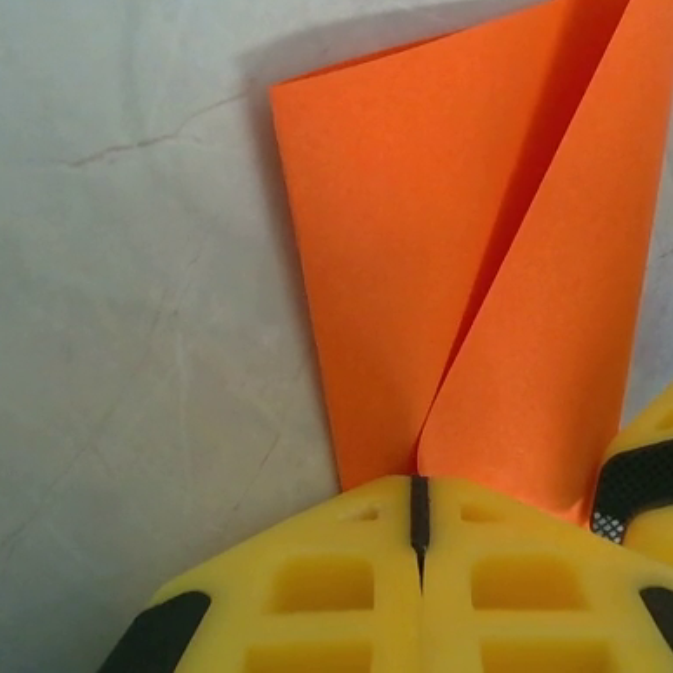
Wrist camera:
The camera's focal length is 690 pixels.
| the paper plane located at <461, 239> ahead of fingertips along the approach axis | 1 centimeter |
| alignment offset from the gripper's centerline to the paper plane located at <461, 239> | right: 0.5 cm / up: 3.6 cm |
